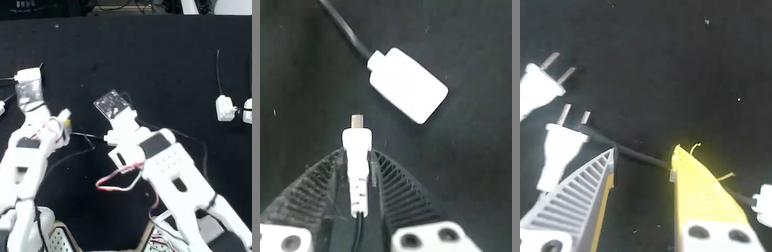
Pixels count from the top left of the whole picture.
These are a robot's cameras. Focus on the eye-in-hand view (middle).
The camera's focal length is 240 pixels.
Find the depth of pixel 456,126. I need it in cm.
18.3

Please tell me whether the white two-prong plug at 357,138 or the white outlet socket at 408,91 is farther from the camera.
white outlet socket

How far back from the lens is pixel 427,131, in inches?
7.2

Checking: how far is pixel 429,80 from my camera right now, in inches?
6.2

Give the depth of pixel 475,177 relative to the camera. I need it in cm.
18.9

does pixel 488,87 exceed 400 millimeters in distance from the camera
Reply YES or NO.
NO.

